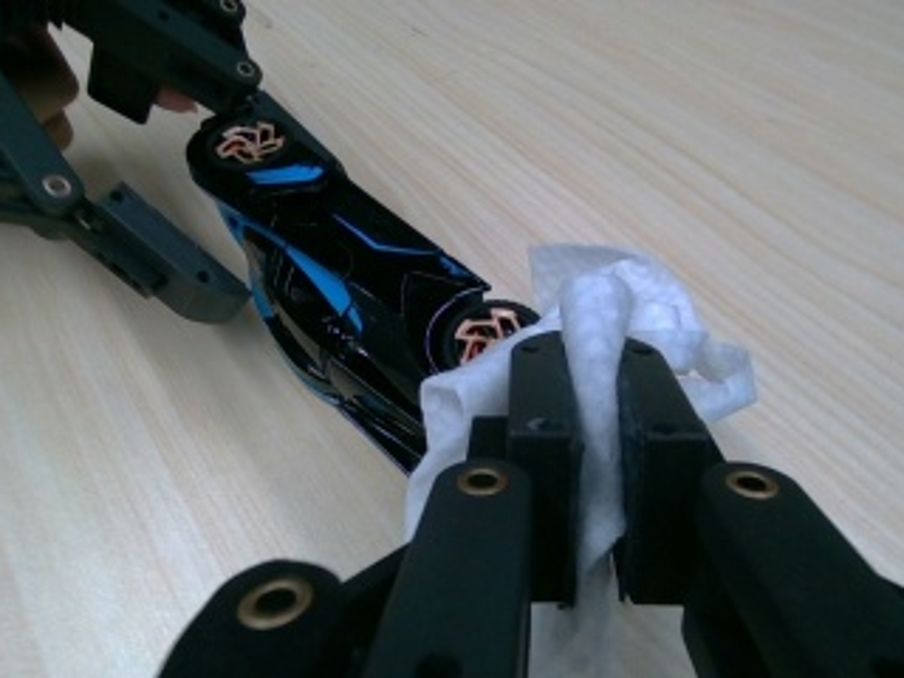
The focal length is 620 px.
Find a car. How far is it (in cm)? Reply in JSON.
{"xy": [379, 314], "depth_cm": 13.8}
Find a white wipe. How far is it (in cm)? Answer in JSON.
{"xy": [614, 298], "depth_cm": 11.5}
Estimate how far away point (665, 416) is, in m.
0.08
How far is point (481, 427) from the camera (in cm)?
9.0
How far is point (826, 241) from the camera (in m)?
0.23
